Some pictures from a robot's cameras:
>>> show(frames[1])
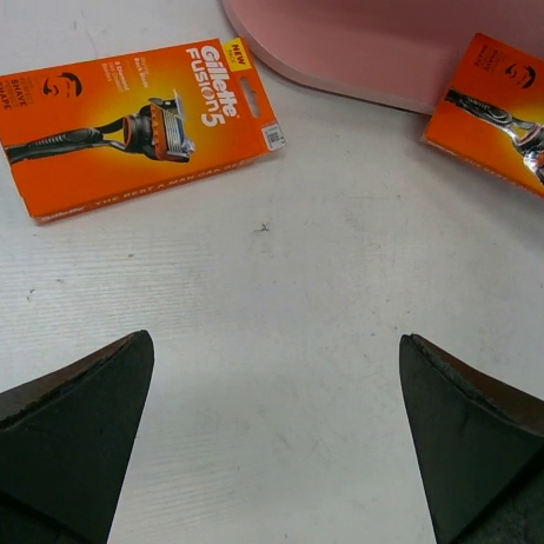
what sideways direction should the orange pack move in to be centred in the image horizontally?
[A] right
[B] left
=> A
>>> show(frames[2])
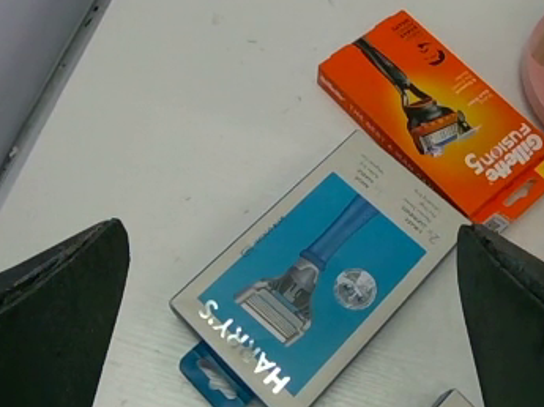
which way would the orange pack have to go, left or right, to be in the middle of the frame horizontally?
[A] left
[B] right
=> A
